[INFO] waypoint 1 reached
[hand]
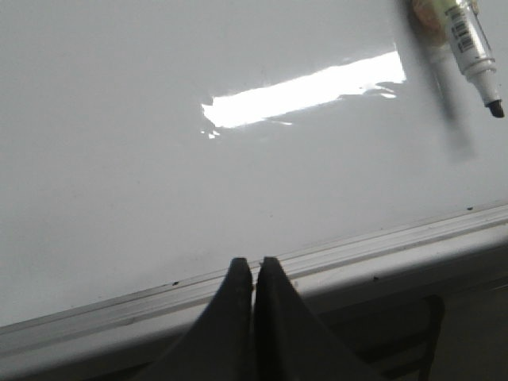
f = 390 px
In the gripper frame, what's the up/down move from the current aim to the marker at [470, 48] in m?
Up: 0.063 meters
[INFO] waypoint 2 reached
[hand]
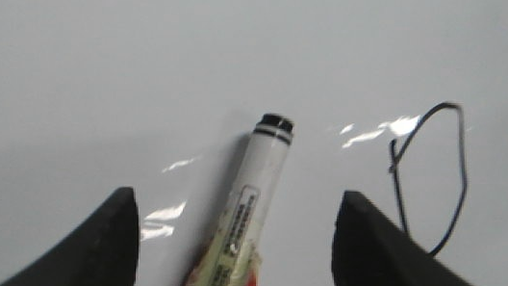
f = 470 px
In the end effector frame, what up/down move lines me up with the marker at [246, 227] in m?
Down: 0.032 meters
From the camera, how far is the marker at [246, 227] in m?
Approx. 0.166 meters
